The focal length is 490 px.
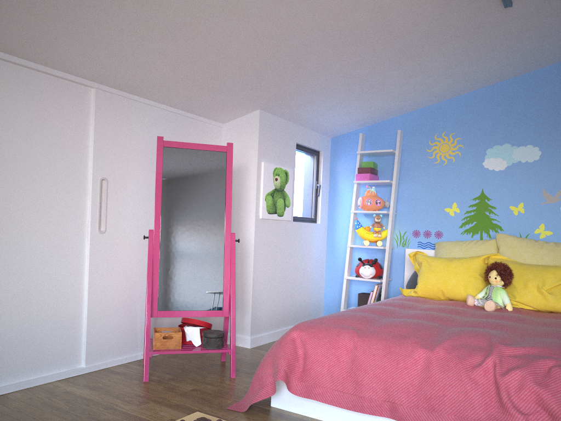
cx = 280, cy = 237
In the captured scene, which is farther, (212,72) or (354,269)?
(354,269)

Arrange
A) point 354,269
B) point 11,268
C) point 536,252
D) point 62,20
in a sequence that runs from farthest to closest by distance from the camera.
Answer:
point 354,269 → point 536,252 → point 11,268 → point 62,20

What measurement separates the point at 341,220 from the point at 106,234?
2.35 metres

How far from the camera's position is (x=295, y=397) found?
8.06ft

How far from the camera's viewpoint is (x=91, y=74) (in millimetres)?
2811

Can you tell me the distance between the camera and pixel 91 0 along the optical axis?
85.4 inches

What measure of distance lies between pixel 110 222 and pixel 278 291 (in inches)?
61.1

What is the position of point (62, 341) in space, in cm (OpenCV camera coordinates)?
(-128, 61, 285)

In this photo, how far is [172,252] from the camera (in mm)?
3061

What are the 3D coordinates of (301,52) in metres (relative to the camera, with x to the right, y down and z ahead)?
(0.12, -1.12, 2.94)

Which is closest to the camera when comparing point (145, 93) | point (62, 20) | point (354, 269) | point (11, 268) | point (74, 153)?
point (62, 20)

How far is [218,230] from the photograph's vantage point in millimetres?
3152

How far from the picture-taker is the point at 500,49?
10.9 feet

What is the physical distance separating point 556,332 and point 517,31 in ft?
6.28

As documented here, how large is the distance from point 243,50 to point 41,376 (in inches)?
86.2

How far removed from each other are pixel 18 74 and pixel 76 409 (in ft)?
5.77

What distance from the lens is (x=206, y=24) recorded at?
8.18ft

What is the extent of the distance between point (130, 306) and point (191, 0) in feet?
6.32

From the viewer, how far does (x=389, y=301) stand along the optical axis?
3.34 m

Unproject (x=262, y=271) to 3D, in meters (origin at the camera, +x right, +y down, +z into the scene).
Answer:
(-0.14, 0.27, 3.86)

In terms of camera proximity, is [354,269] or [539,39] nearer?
[539,39]

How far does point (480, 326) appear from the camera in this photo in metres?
2.51
